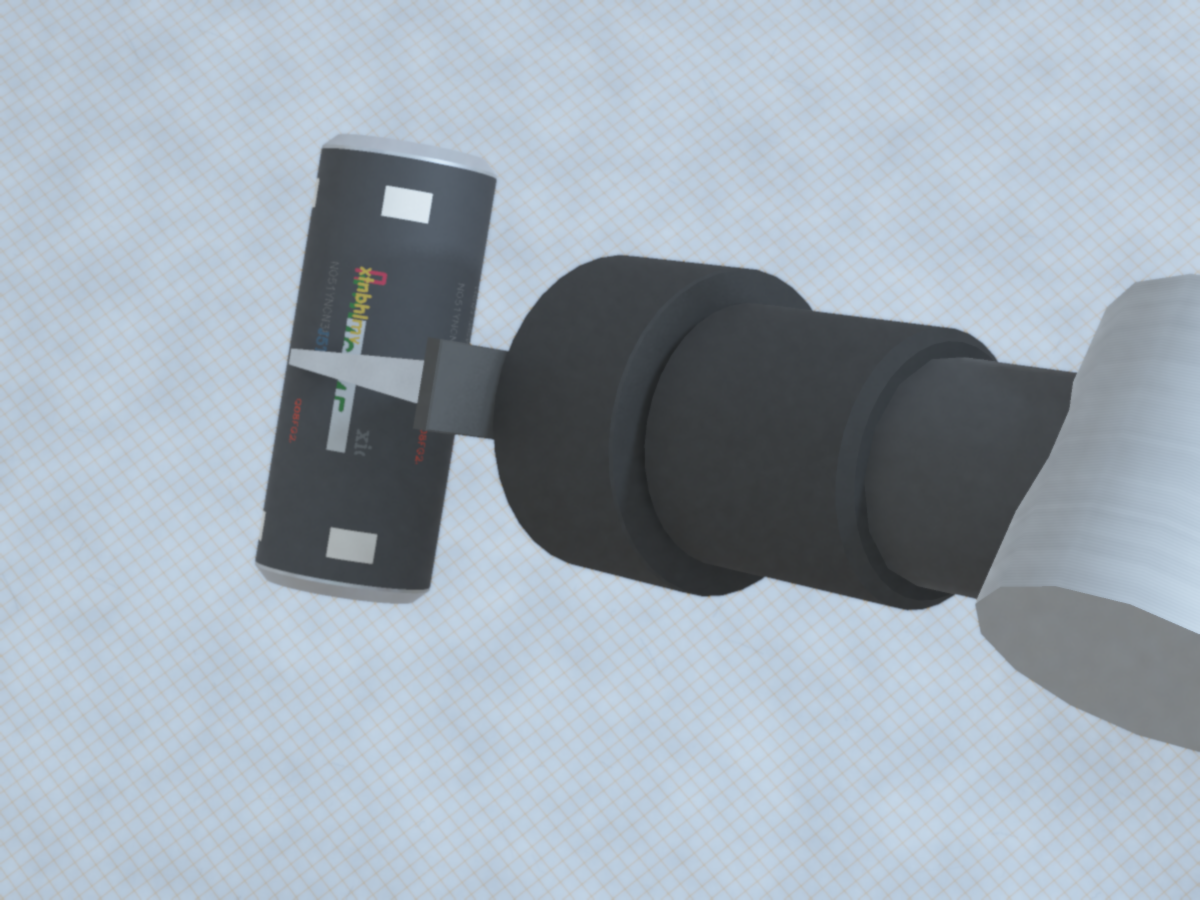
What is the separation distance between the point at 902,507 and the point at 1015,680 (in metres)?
1.136

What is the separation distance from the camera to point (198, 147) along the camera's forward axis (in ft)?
5.961

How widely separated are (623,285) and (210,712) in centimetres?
109.9

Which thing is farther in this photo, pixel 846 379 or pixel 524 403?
pixel 524 403

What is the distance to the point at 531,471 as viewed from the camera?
60.4cm

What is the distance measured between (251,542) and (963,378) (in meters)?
1.203

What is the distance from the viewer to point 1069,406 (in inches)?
20.13

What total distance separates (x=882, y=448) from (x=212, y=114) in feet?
4.474

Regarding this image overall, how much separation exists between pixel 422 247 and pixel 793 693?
0.994m

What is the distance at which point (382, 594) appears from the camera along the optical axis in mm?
696

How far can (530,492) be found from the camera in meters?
0.608

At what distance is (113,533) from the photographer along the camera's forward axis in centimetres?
169.6

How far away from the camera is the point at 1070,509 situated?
0.484 m

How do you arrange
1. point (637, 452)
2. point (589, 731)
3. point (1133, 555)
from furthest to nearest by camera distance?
point (589, 731) > point (637, 452) > point (1133, 555)

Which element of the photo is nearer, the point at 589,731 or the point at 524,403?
the point at 524,403

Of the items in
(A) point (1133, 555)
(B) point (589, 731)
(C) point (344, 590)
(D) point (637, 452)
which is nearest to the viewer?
(A) point (1133, 555)

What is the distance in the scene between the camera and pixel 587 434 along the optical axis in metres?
0.585

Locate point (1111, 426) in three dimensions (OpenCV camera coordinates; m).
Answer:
(0.105, -0.005, 0.490)

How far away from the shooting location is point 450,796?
1.617m

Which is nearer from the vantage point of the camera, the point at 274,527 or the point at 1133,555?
the point at 1133,555

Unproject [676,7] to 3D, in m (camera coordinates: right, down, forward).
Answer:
(0.059, -0.344, 1.856)

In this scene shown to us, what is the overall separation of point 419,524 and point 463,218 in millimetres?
90

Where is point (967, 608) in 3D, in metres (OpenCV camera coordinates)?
(0.255, 0.110, 1.660)
